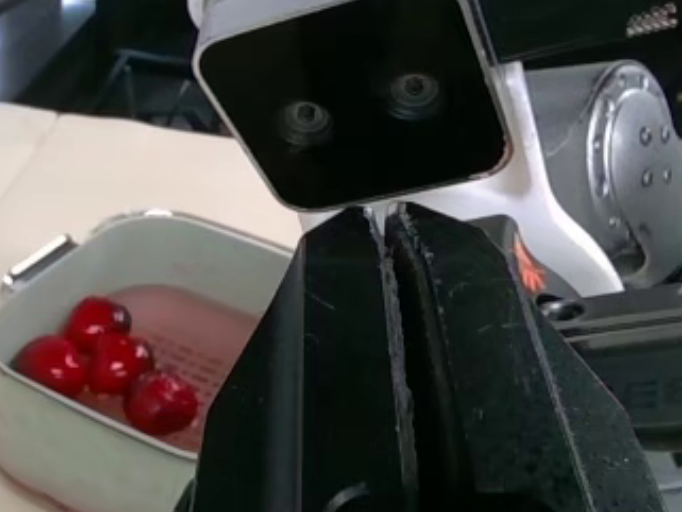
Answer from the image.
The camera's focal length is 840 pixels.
In this image, the depth of the spot at pixel <470, 90> is roughly 4.8 inches.
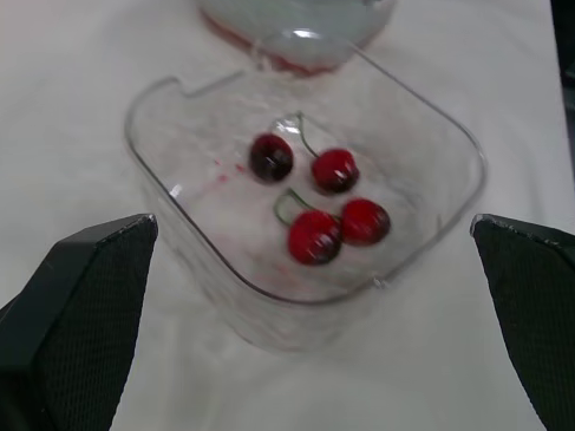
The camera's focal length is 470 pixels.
In this image, the depth of the spot at pixel <302, 136> is roughly 13.1 inches.
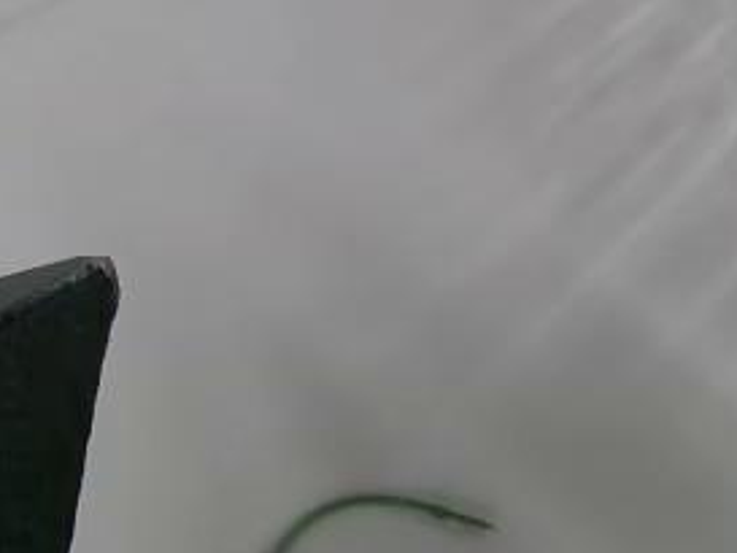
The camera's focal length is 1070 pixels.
In this image, the depth of the spot at pixel <554, 416> is roughly 8.6 inches.
